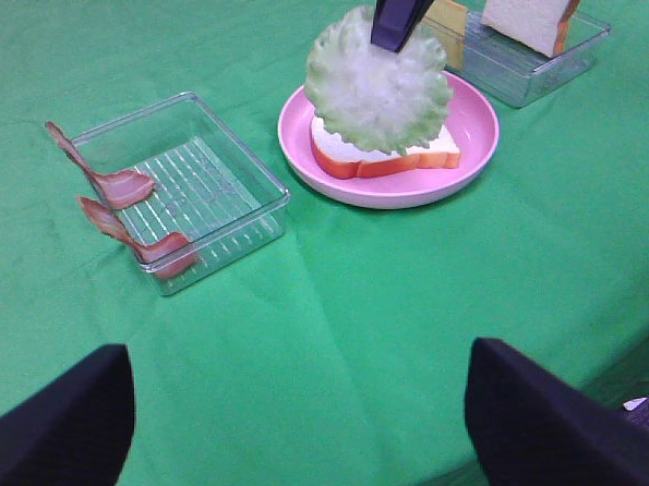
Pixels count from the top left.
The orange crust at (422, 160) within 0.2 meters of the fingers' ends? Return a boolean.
false
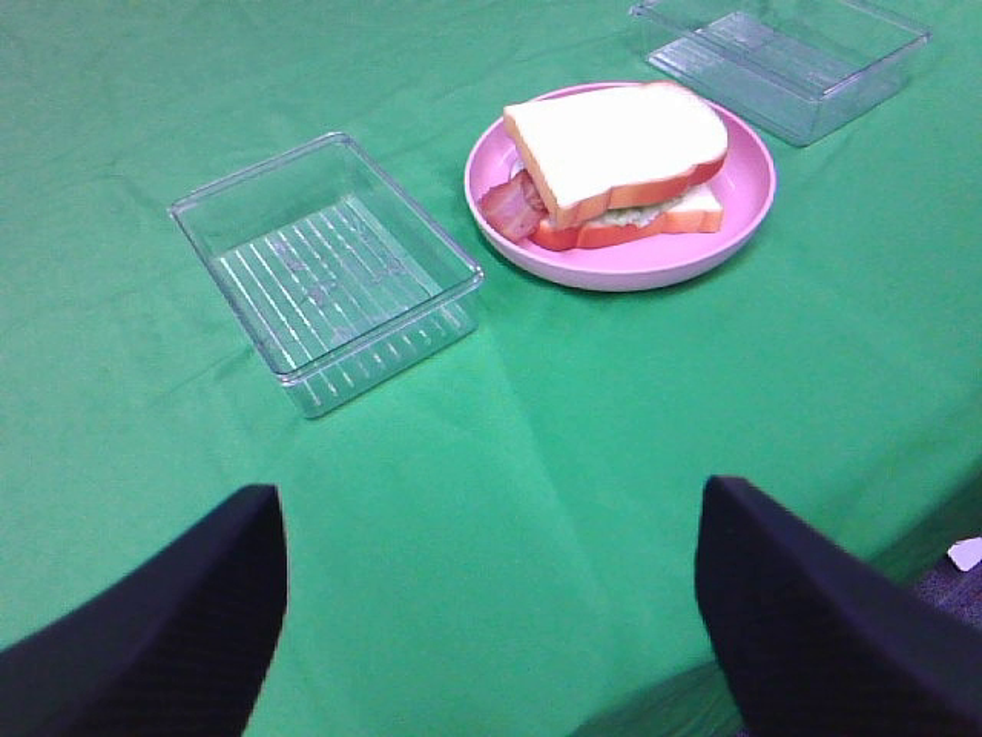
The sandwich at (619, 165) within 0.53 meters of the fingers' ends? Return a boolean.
true
